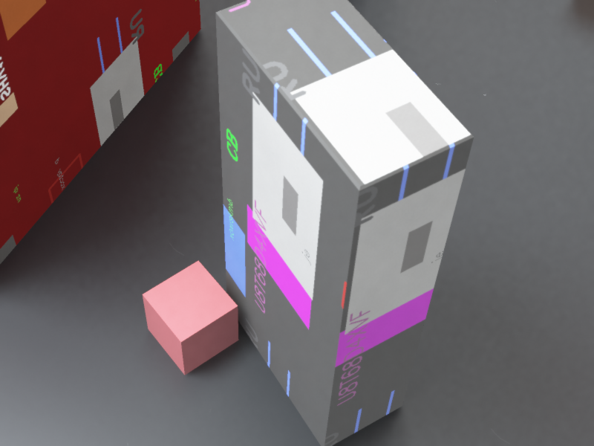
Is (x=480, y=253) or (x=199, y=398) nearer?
(x=199, y=398)

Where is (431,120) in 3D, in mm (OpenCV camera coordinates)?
(40, -31, 300)

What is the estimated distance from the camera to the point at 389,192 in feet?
0.97

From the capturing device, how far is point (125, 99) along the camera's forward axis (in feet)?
1.73

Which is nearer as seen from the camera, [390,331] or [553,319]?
[390,331]

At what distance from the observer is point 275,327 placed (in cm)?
41.5

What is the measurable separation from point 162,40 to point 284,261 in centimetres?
21.4

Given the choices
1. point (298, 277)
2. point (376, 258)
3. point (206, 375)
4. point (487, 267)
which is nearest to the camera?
point (376, 258)

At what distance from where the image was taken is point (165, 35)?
53.9 cm

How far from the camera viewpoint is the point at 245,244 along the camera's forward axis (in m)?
0.40

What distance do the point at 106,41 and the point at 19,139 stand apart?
6.9 centimetres

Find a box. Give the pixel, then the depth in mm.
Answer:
(332, 203), 306 mm

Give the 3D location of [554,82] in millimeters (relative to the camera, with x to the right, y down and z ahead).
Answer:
(144, -78, 563)

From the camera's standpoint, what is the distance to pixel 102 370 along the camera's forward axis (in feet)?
1.47

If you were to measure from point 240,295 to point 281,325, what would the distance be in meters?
0.04

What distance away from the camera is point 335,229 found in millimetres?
312

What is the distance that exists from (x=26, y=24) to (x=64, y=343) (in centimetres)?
14.2

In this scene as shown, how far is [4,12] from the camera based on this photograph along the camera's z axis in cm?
40.2
